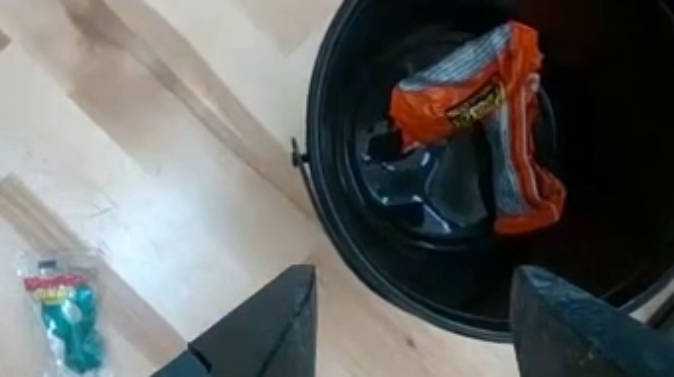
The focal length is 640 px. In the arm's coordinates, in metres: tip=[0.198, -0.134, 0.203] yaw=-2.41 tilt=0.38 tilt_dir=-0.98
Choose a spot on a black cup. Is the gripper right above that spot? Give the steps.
Black cup: at (641, 119)
Spot straight below the gripper: (380, 248)
Error right in the image ≈ 0.109 m
Error up in the image ≈ 0.051 m
Image right, in the arm's axes = (cos(yaw), sin(yaw)) = (cos(-2.41), sin(-2.41)) = (-0.744, -0.668)
Image up, in the arm's axes = (-sin(yaw), cos(yaw)) = (0.668, -0.744)
Move = error right × image right + error up × image up = 0.109 × (-0.744, -0.668) + 0.051 × (0.668, -0.744) = (-0.047, -0.111) m
Goal = tip + move = (0.198, -0.134) + (-0.047, -0.111) = (0.151, -0.245) m
Distance to move = √((-0.047)² + (-0.111)²) = 0.121 m
Lined up (within 0.02 m)? 0.121 ≥ 0.02, so no
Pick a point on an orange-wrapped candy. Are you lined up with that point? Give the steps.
Orange-wrapped candy: at (483, 109)
Spot straight below the gripper: (380, 248)
Error right in the image ≈ 0.051 m
Error up in the image ≈ 0.060 m
Image right, in the arm's axes = (cos(yaw), sin(yaw)) = (cos(-2.41), sin(-2.41)) = (-0.744, -0.668)
Image up, in the arm's axes = (-sin(yaw), cos(yaw)) = (0.668, -0.744)
Move = error right × image right + error up × image up = 0.051 × (-0.744, -0.668) + 0.060 × (0.668, -0.744) = (0.002, -0.079) m
Goal = tip + move = (0.198, -0.134) + (0.002, -0.079) = (0.200, -0.213) m
Distance to move = √(0.002² + (-0.079)²) = 0.079 m
Lined up (within 0.02 m)? 0.079 ≥ 0.02, so no
